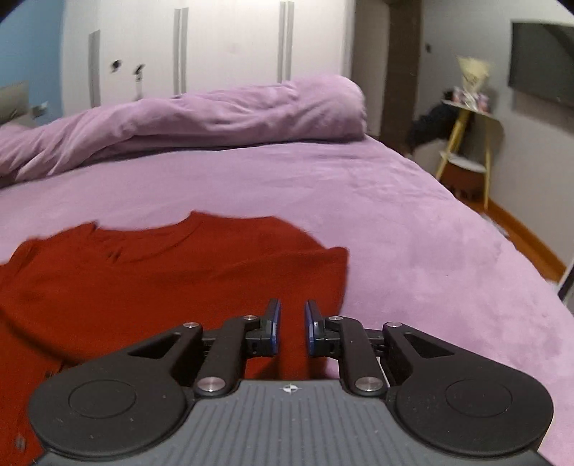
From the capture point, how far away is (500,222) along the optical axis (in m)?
1.46

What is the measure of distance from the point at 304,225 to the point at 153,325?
0.687ft

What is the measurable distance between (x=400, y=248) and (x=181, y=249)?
0.24m

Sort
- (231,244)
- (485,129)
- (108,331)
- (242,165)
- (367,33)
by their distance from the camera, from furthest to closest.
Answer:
1. (367,33)
2. (485,129)
3. (242,165)
4. (231,244)
5. (108,331)

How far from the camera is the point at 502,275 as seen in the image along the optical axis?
0.788 feet

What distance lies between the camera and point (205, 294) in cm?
21.5

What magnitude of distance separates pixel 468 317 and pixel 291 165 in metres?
0.43

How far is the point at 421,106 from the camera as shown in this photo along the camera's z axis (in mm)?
2325

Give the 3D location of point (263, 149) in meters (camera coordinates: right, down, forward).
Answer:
(-0.067, -0.234, 0.637)

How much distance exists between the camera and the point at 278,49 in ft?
5.18

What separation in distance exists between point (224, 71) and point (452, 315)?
2065 mm

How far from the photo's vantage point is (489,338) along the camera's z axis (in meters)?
0.17

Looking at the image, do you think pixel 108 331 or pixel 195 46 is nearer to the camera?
pixel 108 331

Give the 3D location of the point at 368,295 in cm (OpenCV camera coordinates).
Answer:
(7.0, 4.7, 22.8)

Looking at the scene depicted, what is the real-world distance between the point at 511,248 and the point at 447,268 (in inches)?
6.23

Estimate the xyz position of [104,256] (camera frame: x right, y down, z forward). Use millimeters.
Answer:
(-216, 15, 256)

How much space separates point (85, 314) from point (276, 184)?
34.4 cm

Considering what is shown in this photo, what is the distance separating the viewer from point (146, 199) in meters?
0.40

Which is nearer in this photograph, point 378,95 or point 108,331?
point 108,331

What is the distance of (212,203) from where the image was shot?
1.254 ft

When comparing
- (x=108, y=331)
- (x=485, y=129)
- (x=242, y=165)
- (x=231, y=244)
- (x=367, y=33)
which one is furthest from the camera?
(x=367, y=33)

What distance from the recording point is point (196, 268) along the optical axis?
242 mm

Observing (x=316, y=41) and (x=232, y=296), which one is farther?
(x=316, y=41)
